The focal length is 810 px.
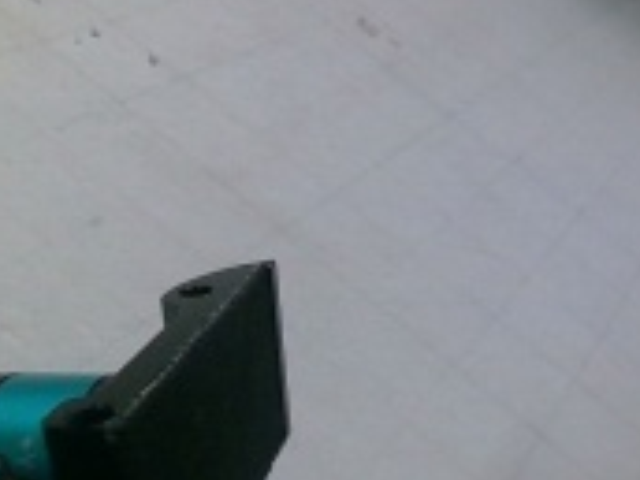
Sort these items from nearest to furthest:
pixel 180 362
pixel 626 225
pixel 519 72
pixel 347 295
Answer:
pixel 180 362, pixel 347 295, pixel 626 225, pixel 519 72

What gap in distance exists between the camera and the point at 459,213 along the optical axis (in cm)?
21.1

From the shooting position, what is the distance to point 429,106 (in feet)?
0.79

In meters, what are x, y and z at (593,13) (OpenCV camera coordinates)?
(0.117, -0.098, 0.335)

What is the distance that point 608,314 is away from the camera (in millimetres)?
202

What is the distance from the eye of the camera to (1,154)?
0.18 metres

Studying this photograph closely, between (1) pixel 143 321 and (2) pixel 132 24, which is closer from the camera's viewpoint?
(1) pixel 143 321

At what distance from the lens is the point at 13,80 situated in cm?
19.3

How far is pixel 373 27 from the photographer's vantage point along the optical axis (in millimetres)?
261

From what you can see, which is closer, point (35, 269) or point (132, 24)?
point (35, 269)

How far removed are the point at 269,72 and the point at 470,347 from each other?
9.5 cm

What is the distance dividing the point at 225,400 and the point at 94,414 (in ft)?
0.06

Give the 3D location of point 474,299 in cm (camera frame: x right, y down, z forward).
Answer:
(3.7, 1.4, 19.0)

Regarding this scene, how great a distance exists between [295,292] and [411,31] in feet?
0.42

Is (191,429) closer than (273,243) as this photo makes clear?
Yes

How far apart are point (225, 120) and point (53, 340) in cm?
7.5

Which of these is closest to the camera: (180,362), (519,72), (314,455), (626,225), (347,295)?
(180,362)

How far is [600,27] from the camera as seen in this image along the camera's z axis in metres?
0.33

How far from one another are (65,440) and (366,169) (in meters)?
0.15

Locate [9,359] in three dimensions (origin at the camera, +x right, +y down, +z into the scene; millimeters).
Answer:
(-50, 20, 147)

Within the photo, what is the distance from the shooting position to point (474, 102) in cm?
25.2

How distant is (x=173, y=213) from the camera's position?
180 mm

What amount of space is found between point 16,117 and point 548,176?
0.14 m
